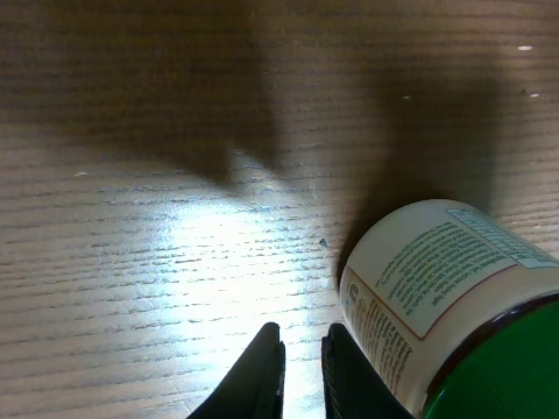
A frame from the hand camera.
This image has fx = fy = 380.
What is the direct line distance between pixel column 0, row 174 and pixel column 135, row 332? Measure in m. Tell me briefly.

Just about 0.066 m.

0.2 m — is pixel column 220, row 155 closer than that to the camera? Reply YES or NO.

YES

How much distance separates the camera from pixel column 135, row 332? Measure in m. Tell me briefly.

About 0.136 m.

Estimate how far from the lens pixel column 396, row 25 is. Measure in m. Tell me briefly.

0.110 m.

Is pixel column 252, row 257 located more distant from the camera compared to pixel column 0, row 174? Reply YES or NO.

YES

Guess how far pixel column 221, row 203 is from the lens. Measure in m. Tell me briefly.

About 0.123 m from the camera.

How far away does pixel column 114, row 191 sit from the point where this was shot? Measure in m. Tell me briefly.

It's 0.114 m away.

